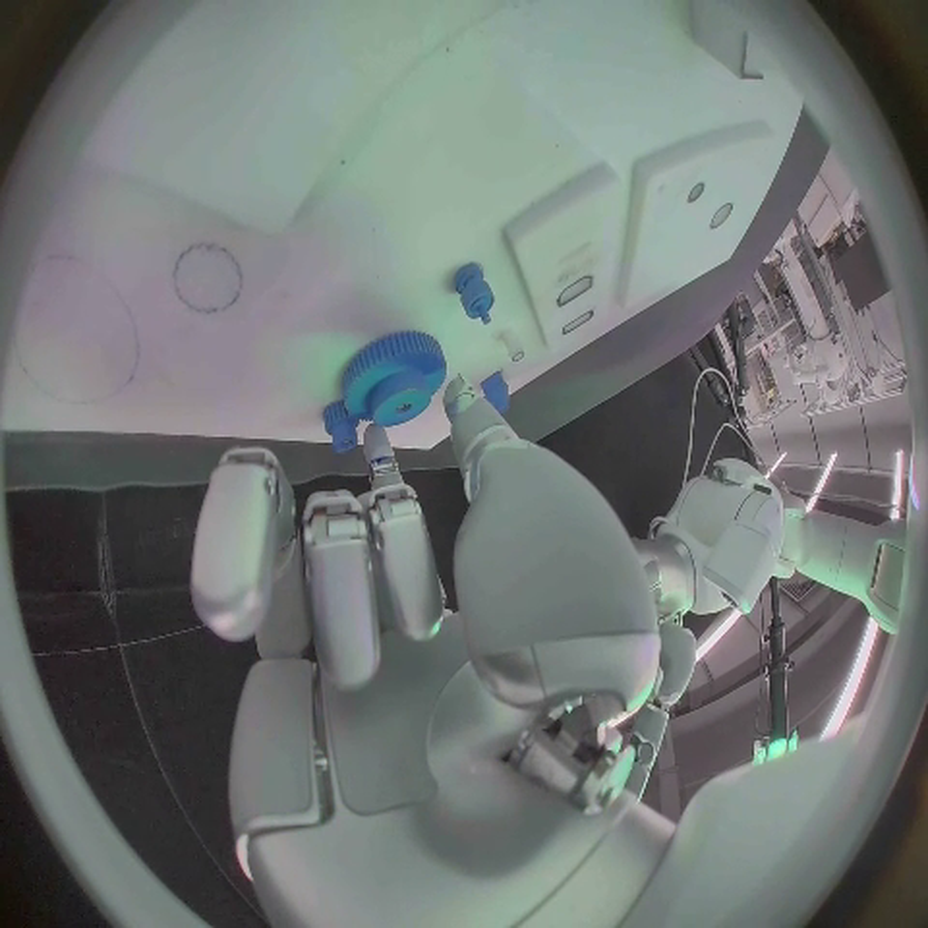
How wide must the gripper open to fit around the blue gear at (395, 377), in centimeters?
5.7

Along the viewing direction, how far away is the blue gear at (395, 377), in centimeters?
12.9

